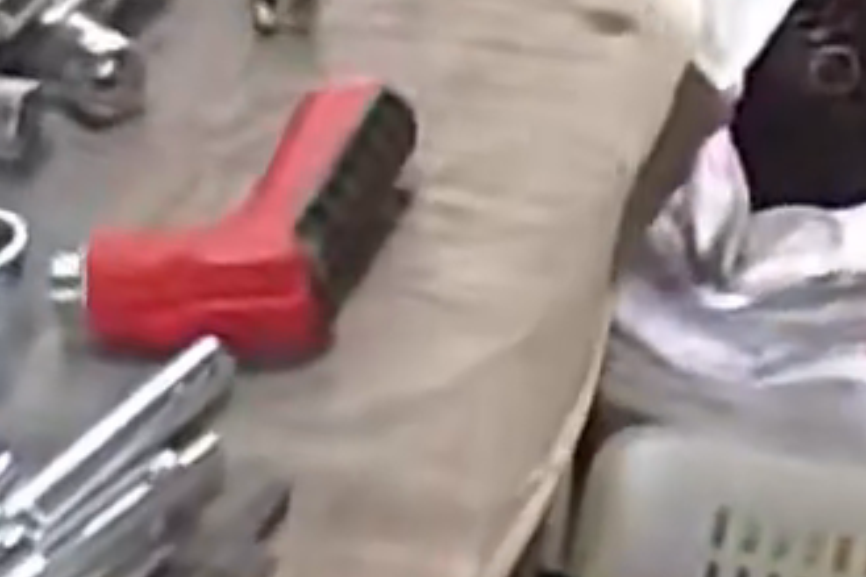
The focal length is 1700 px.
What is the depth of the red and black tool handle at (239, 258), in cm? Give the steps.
Endpoints: (85, 343), (417, 124)
Real span ≈ 12.9 cm
Apparent span = √((417 - 85)² + (343 - 124)²) = 398 px
Distance from the camera = focal length × real span / apparent span = 1700 × 12.9 / 398 = 55.1 cm
